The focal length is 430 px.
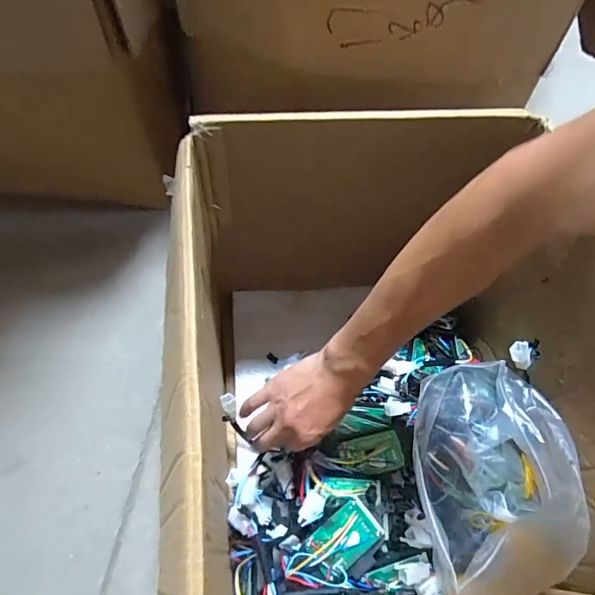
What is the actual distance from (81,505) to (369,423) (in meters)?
0.41

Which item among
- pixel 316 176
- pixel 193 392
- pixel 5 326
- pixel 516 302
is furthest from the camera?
pixel 5 326

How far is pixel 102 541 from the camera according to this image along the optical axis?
585mm

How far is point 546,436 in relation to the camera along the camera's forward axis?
18.62 inches

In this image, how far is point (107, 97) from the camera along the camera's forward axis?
63.6 cm

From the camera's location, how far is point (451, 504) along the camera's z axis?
1.724 ft

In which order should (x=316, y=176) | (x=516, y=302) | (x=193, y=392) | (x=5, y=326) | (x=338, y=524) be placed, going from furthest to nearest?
(x=5, y=326), (x=316, y=176), (x=516, y=302), (x=338, y=524), (x=193, y=392)

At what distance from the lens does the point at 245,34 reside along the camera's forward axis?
0.63 metres

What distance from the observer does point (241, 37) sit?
635 mm

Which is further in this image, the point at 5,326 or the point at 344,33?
the point at 5,326

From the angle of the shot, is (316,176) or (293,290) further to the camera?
(293,290)

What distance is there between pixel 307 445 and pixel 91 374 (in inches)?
16.16

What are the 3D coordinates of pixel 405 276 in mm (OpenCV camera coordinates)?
(96, -18, 382)

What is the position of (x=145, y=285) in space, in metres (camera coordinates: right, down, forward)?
(-0.278, -0.023, 0.797)

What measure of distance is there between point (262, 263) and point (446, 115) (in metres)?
0.38

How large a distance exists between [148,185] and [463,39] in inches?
22.45

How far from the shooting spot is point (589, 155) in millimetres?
275

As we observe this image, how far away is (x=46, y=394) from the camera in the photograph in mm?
673

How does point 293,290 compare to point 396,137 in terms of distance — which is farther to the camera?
point 293,290

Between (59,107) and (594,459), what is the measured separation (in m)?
0.82

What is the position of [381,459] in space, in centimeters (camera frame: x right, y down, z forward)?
(10.6, 20.4, 54.0)

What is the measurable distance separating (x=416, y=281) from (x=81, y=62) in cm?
52.8

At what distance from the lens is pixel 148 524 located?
589 millimetres
